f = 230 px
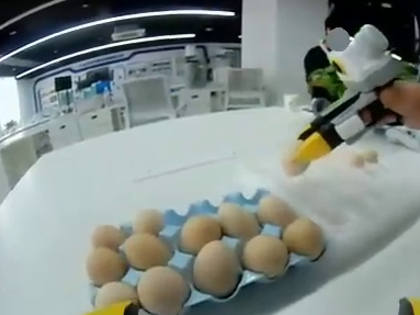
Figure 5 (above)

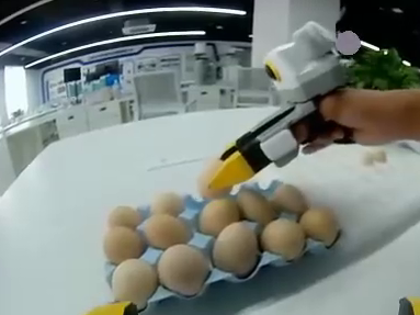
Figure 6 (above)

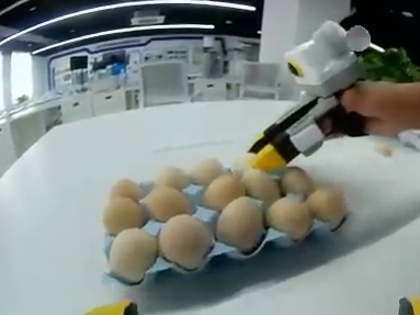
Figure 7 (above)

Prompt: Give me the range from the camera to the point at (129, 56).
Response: About 518.0 cm.

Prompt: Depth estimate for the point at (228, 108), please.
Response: About 93.2 cm.

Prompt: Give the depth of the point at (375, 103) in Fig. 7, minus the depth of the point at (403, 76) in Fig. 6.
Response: -35.3 cm.

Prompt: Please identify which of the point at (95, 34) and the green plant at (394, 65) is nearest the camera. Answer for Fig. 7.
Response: The green plant at (394, 65).

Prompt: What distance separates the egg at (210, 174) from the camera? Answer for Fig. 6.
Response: About 25.4 cm.

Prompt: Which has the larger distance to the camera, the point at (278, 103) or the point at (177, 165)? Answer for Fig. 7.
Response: The point at (278, 103).

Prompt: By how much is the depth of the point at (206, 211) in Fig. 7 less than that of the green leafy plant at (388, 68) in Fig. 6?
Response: 36.6 cm.

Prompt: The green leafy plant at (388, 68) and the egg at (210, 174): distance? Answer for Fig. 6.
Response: About 74.1 cm.

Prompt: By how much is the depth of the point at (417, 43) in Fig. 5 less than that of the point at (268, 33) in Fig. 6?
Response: 197.6 cm.

